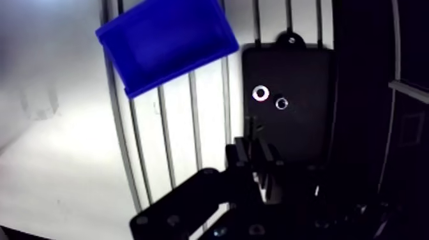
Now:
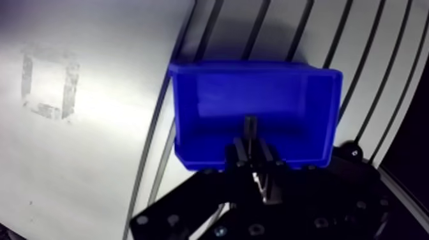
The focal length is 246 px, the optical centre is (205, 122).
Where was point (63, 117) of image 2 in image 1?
[54, 113]
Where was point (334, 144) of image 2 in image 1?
[267, 41]
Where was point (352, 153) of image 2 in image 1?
[289, 41]
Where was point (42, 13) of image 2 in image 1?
[17, 48]
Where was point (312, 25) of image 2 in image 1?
out of view
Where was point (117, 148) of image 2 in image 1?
[96, 117]
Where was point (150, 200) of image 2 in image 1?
[140, 155]
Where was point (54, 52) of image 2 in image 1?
[33, 69]
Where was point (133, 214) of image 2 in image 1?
[133, 175]
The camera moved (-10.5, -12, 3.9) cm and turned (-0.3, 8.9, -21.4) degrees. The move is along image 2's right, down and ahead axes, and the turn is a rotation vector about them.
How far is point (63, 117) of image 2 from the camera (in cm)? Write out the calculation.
In image 1: (54, 113)
Lens distortion: too large to triangulate
Estimated depth ≈ 29.7 cm
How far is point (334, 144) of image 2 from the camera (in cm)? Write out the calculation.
In image 1: (267, 41)
Lens distortion: too large to triangulate
Estimated depth ≈ 31.2 cm
